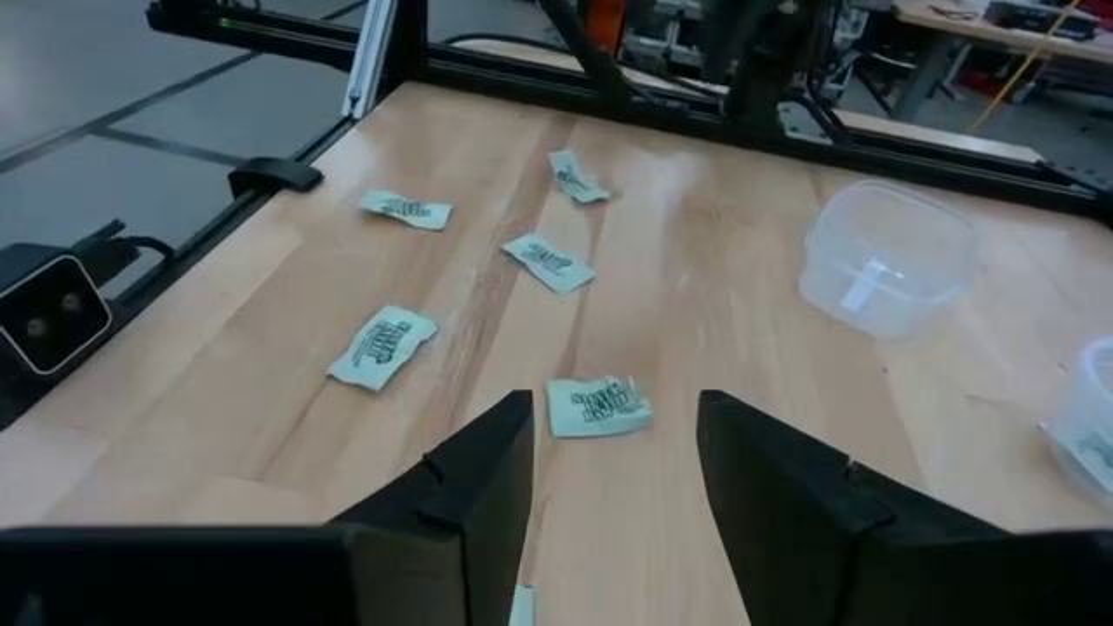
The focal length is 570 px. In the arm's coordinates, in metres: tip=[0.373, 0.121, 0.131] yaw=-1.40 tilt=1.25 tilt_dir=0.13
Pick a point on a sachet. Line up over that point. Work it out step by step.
Sachet: at (600, 409)
Where the gripper would land: below the picture
Offset right in the picture ~ 0.026 m
Offset up in the picture ~ 0.120 m
Picture right, in the arm's axes = (cos(yaw), sin(yaw)) = (cos(-1.40), sin(-1.40)) = (0.170, -0.985)
Picture up, in the arm's axes = (-sin(yaw), cos(yaw)) = (0.985, 0.170)
Move = offset right * picture right + offset up * picture up = 0.026 * (0.170, -0.985) + 0.120 * (0.985, 0.170) = (0.123, -0.005) m
Target = tip + move = (0.373, 0.121) + (0.123, -0.005) = (0.496, 0.116) m
Length of the move = sqrt(0.123**2 + (-0.005)**2) = 0.123 m
Lined up already (within 0.02 m)? 0.123 >= 0.02, so no
